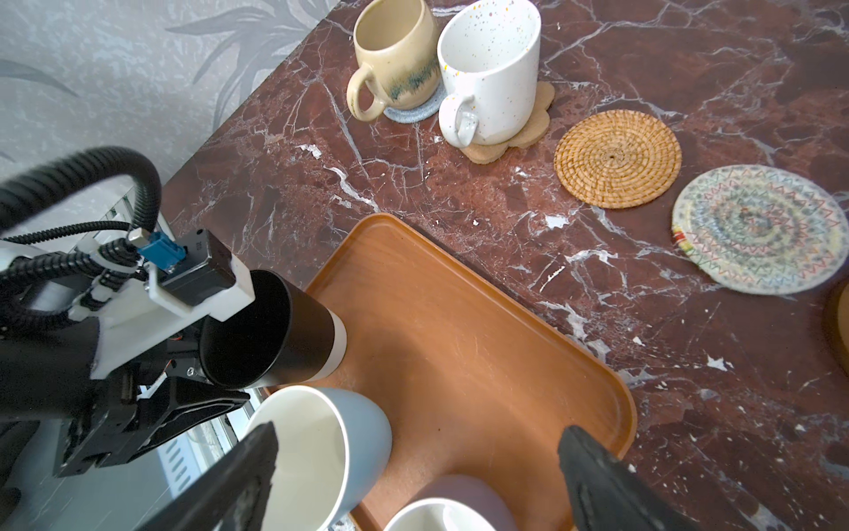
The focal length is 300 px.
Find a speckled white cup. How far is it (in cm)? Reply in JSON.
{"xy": [487, 48], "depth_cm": 31.4}
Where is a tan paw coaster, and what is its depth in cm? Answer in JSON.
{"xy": [482, 153], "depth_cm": 34.0}
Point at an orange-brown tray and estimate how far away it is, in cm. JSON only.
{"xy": [479, 382], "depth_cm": 26.5}
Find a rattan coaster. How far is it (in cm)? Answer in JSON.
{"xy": [617, 155], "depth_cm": 29.3}
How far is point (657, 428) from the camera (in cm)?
22.1
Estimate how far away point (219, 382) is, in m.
0.221
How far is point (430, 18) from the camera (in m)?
0.323
